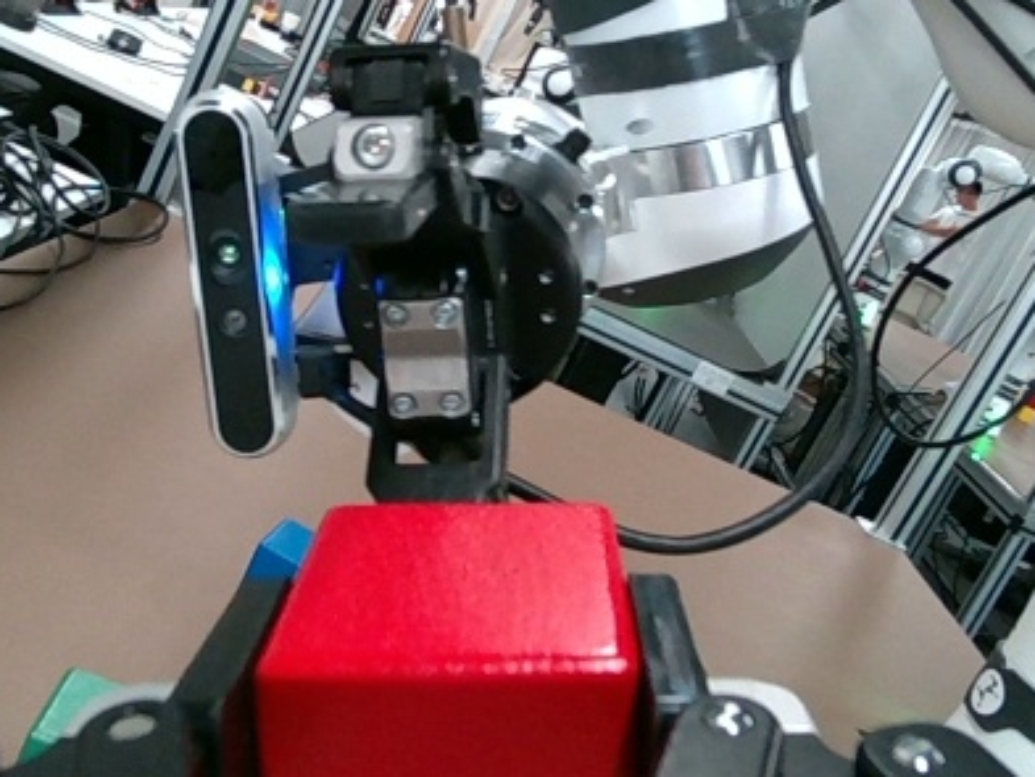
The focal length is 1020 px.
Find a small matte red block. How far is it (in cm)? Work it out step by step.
Location: (449, 667)
Edges: (256, 684), (638, 684)
Span in the image = 638 − 256 = 382 px
Actual span ≈ 4.8 cm
Distance = focal length × actual span / span in the image = 1020 × 4.8 / 382 = 12.8 cm
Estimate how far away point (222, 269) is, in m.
0.288
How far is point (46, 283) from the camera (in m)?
1.060
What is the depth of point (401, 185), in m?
0.290
